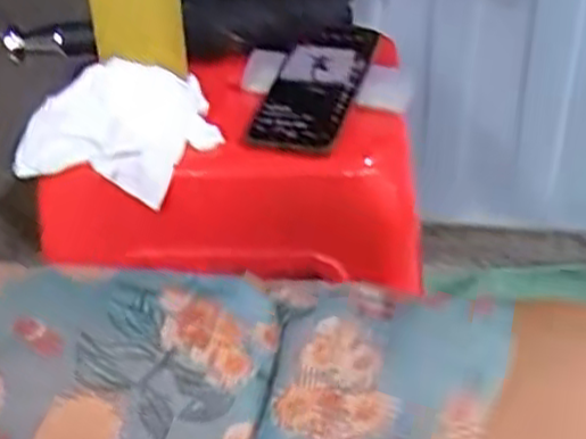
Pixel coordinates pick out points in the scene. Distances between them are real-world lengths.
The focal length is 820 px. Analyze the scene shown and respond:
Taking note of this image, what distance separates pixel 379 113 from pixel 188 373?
491 millimetres

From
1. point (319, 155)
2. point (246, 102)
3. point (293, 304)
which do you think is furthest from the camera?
point (246, 102)

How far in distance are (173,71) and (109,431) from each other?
1.690 ft

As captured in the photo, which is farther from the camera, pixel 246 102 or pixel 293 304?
pixel 246 102

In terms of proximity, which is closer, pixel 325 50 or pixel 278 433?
pixel 278 433

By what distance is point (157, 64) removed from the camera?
67.3 cm

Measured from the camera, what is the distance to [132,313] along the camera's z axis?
20.3 centimetres

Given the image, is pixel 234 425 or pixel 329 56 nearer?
pixel 234 425

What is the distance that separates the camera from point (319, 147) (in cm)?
62.0

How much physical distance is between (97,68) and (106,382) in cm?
50.5

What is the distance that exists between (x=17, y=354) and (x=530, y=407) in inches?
4.63

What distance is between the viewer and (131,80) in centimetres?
65.4

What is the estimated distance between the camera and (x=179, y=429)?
0.190 m

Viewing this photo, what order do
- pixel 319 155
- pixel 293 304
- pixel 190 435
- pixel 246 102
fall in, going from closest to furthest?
pixel 190 435 < pixel 293 304 < pixel 319 155 < pixel 246 102

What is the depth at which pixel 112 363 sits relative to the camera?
19.2 centimetres

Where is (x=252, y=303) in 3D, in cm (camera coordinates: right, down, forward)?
(-1.0, 2.1, 21.0)

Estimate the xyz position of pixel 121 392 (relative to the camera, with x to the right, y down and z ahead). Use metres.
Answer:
(-0.039, 0.040, 0.190)

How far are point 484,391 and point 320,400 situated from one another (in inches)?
1.52

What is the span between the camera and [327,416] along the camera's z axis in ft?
0.634

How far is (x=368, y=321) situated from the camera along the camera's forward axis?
8.15 inches

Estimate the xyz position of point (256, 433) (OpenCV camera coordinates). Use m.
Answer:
(-0.009, 0.050, 0.194)

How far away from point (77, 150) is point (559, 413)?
1.657 ft

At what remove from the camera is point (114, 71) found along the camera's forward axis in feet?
2.147
